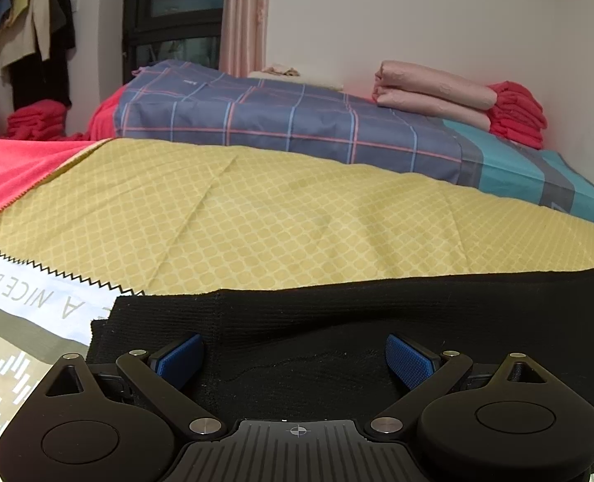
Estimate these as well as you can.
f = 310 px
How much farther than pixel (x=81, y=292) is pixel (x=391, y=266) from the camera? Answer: ~6.1 centimetres
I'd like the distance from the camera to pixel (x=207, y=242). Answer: ~23.3 centimetres
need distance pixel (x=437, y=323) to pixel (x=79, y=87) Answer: ~209.0 centimetres
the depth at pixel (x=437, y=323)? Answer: ~16.6 centimetres
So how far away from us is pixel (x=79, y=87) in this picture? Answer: ~135.2 centimetres
